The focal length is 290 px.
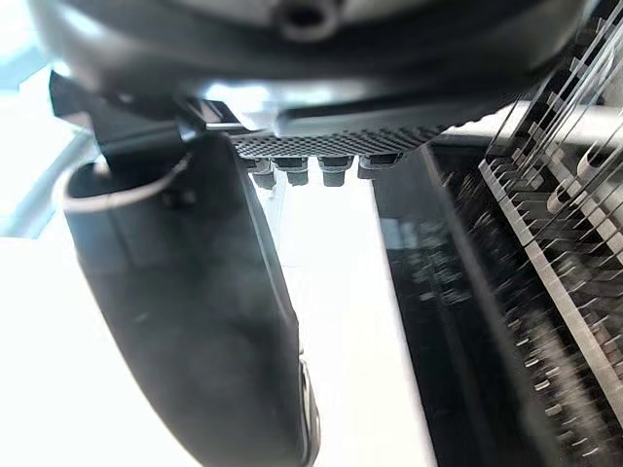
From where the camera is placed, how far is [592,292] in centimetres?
31.8

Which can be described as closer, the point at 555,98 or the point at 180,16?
the point at 180,16

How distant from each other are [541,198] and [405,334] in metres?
0.314

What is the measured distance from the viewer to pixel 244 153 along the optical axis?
8.4 cm

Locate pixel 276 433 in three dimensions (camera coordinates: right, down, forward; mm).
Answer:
(-9, 46, 68)

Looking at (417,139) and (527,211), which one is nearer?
(417,139)

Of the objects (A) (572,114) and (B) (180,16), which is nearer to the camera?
(B) (180,16)

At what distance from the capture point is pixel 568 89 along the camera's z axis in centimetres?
40.2

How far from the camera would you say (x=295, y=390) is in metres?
0.070

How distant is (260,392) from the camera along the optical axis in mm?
63

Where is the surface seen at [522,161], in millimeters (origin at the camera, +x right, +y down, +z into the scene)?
(325, -116, 463)

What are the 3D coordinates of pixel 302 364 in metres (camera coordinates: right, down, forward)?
(-0.004, 0.034, 0.078)

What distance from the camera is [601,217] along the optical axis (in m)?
0.377

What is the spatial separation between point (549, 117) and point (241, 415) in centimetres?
56.2

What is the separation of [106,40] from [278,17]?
23 mm

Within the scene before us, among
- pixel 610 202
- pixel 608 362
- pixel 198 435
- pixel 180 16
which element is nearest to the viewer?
pixel 180 16

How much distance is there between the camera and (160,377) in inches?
2.20

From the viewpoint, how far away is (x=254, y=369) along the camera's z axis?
61 millimetres

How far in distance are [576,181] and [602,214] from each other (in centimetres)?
6.6

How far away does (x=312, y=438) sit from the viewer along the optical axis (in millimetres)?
84

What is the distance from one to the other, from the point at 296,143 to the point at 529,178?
492mm

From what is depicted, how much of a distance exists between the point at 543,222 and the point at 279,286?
1.460ft

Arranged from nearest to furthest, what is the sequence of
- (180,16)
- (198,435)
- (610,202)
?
(180,16)
(198,435)
(610,202)
